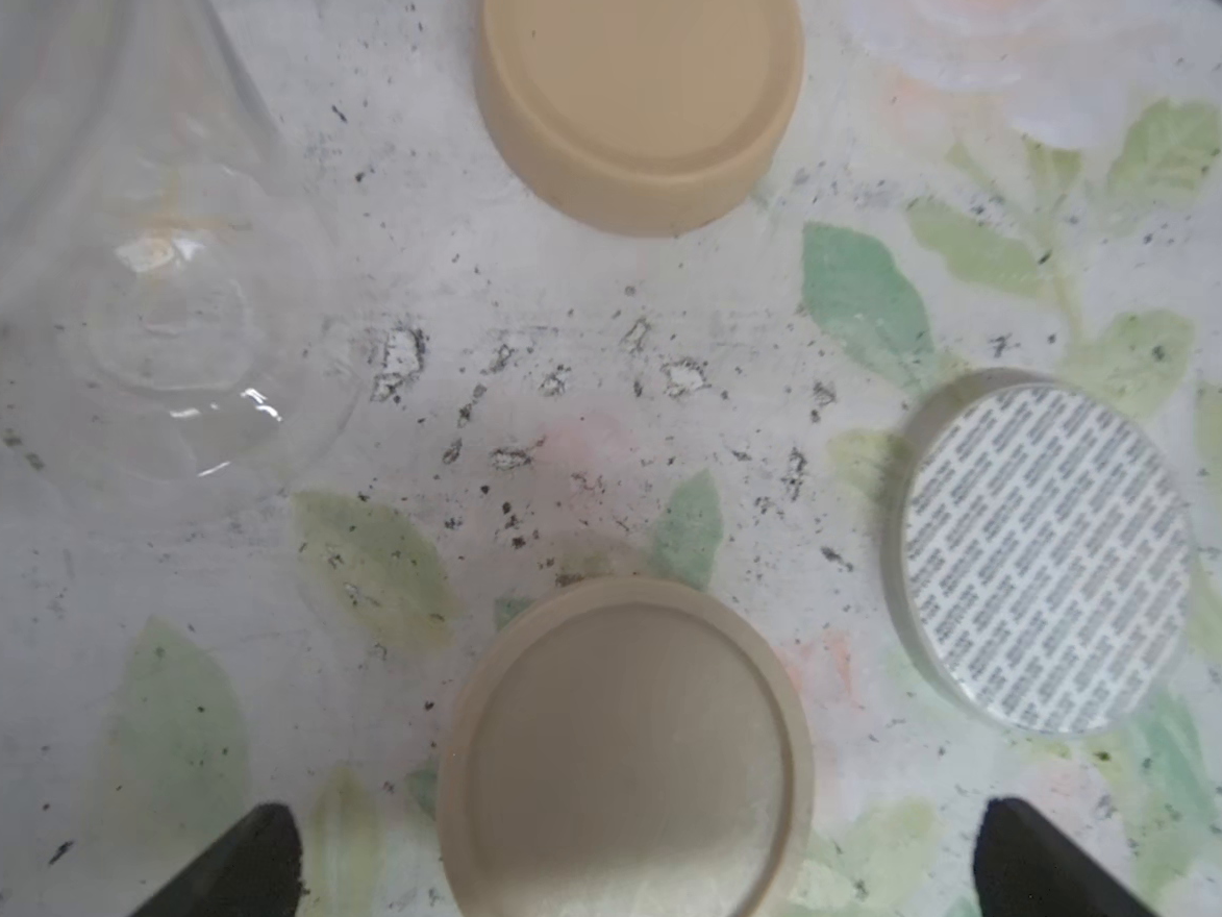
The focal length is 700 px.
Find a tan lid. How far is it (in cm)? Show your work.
Location: (623, 787)
Endpoints: (441, 766), (811, 817)
Span in pixels = √((811 − 441)² + (817 − 766)²) = 373 px
True span ≈ 7.6 cm
Depth = focal length × true span ÷ span in pixels = 700 × 7.6 ÷ 373 = 14.3 cm
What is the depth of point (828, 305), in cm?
18.1
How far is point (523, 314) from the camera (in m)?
0.166
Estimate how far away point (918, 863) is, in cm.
16.3
